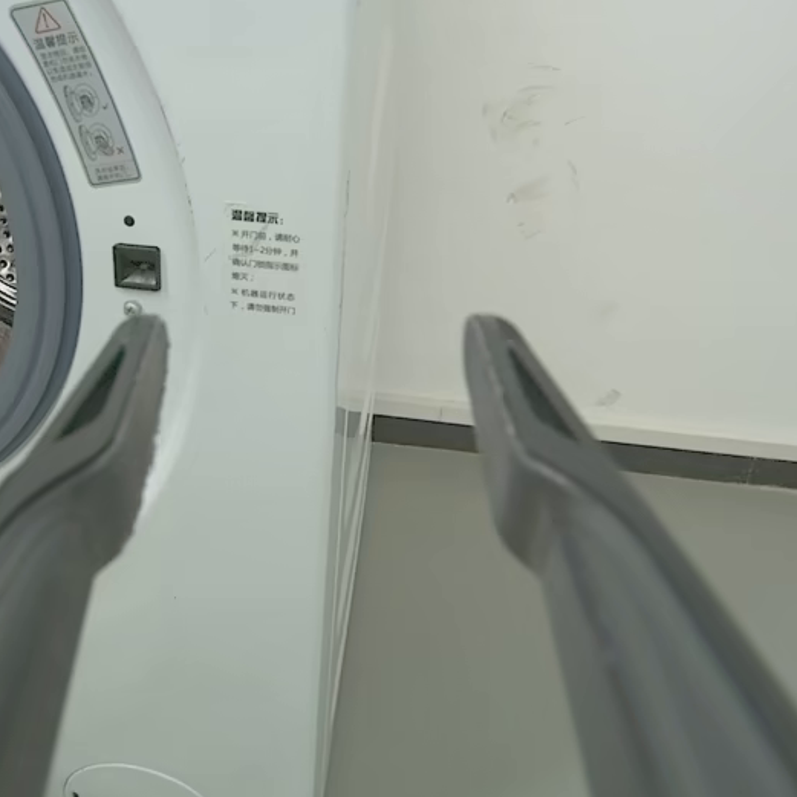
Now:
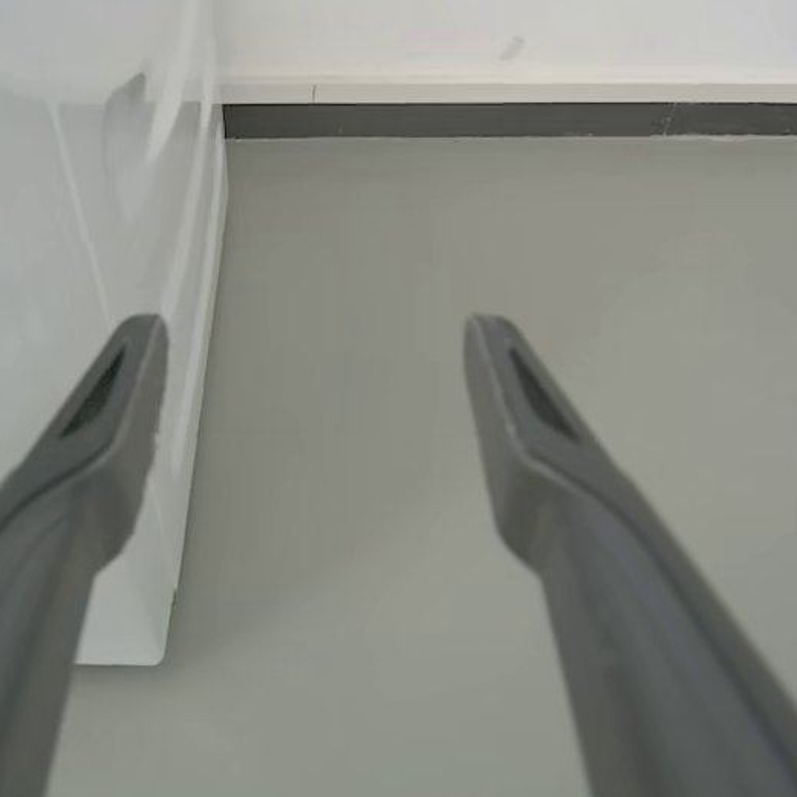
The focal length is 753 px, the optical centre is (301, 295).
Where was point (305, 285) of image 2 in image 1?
[429, 578]
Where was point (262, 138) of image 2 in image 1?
[397, 444]
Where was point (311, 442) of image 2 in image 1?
[431, 719]
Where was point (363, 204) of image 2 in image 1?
[480, 513]
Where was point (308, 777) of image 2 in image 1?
out of view
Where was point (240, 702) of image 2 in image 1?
out of view
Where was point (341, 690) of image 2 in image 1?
out of view
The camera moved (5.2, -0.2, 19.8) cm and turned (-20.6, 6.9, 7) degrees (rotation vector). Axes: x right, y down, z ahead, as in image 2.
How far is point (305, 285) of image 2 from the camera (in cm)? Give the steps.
In image 1: (429, 578)
Lens distortion: small
With the camera's turn undone = (429, 578) rotated by (20.6, -6.9, -7) degrees = (347, 283)
Disparity in x = 347 − 305 = 42 px
Pixels from centre = 347 − 301 = 46 px
Depth = (focal length × move right − pixels from centre × move ahead) / disparity = (753 × 5.2 − 46 × 19.8) / 42 = (3915.6 − 910.8) / 42 = 3004.8 / 42 = 71.5 cm
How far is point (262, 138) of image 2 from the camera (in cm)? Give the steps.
In image 1: (397, 444)
Lens distortion: small
With the camera's turn undone = (397, 444) rotated by (20.6, -6.9, -7) degrees = (305, 163)
Disparity in x = 305 − 262 = 43 px
Pixels from centre = 305 − 301 = 4 px
Depth = (focal length × move right − pixels from centre × move ahead) / disparity = (753 × 5.2 − 4 × 19.8) / 43 = (3915.6 − 79.2) / 43 = 3836.4 / 43 = 89.2 cm
